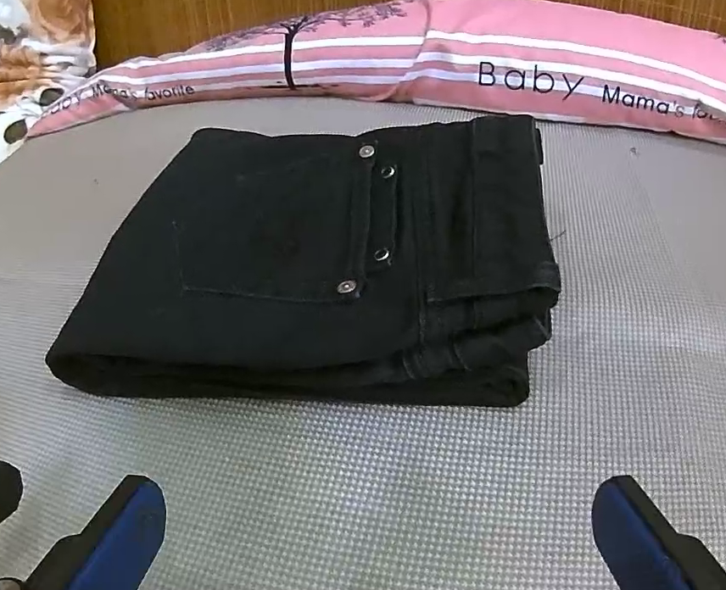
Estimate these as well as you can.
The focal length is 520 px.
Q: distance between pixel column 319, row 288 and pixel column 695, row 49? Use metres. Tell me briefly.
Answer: That's roughly 0.43 m.
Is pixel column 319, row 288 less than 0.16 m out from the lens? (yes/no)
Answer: No
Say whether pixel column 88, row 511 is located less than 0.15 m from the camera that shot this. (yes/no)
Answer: No
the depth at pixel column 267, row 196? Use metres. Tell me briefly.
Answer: Depth: 0.32 m.
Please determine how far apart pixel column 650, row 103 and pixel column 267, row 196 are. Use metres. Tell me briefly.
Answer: Straight line: 0.34 m.
